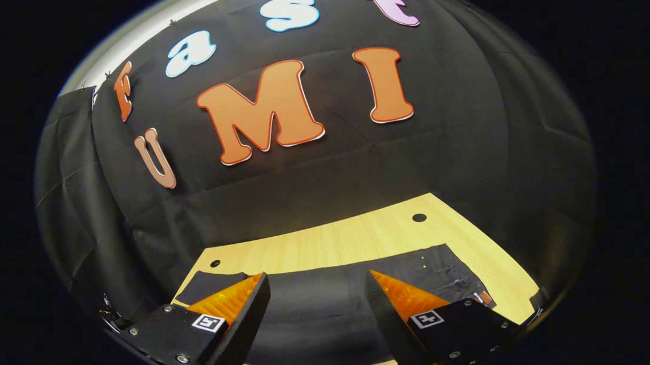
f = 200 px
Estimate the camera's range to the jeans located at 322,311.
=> 35.6cm
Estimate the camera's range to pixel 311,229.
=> 78.8cm
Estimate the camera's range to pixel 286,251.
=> 67.0cm
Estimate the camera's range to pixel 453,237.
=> 49.4cm
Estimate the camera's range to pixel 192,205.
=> 69.7cm
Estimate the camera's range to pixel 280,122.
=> 56.2cm
